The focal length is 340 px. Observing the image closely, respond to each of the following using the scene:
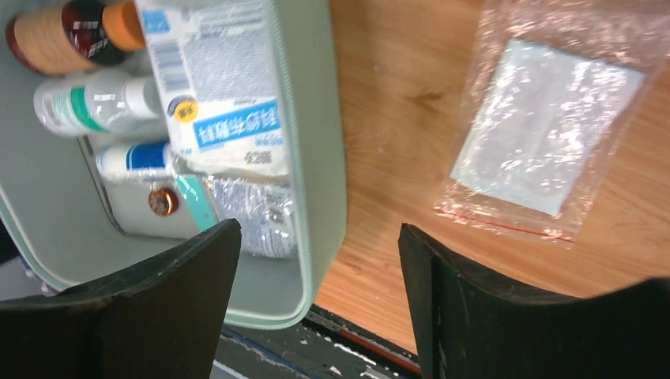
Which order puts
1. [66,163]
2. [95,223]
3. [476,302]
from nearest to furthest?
[476,302] < [66,163] < [95,223]

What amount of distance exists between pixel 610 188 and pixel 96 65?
1.117ft

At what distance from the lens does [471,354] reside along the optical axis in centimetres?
7.1

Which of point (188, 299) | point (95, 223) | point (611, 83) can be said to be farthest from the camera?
point (95, 223)

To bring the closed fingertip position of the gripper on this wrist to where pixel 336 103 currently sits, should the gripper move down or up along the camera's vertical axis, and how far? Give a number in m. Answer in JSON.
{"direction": "up", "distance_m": 0.072}

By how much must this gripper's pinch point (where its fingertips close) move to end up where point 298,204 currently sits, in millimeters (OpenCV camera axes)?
(-11, -10, 24)

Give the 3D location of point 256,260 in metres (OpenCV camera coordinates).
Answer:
(-0.060, 0.058, 0.272)

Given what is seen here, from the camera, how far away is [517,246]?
0.230 m

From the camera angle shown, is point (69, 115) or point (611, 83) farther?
point (69, 115)

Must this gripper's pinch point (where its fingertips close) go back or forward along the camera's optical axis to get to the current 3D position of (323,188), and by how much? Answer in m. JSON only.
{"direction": "forward", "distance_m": 0.049}

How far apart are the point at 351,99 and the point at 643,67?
0.512ft

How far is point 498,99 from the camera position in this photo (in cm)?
19.5

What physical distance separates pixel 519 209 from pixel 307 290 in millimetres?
145

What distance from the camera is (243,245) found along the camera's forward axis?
268mm

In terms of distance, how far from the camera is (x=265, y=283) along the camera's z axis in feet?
0.800

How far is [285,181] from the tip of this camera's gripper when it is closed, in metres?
0.083

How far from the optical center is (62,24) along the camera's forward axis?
0.213m

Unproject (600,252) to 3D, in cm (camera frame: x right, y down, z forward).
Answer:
(17.2, 4.1, 21.4)

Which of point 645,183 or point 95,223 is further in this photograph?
point 95,223

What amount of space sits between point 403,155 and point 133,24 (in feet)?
0.631

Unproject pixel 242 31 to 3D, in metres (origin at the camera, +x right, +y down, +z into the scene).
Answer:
(-0.049, -0.085, 0.184)

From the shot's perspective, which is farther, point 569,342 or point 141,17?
point 141,17

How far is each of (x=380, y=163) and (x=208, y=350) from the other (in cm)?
16.2

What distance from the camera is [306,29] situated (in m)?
0.170

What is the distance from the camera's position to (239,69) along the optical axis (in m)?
0.195

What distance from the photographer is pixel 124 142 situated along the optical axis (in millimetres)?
279

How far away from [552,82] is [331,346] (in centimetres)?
28.2
